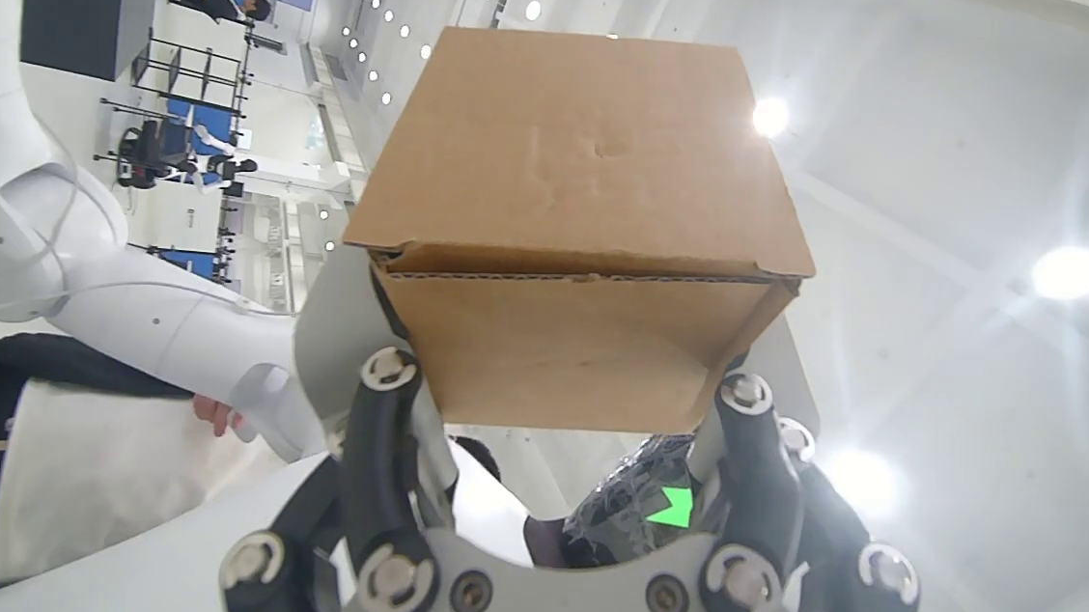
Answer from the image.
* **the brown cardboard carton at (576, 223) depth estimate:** 8.1 cm.
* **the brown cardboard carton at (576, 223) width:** 8.1 cm.
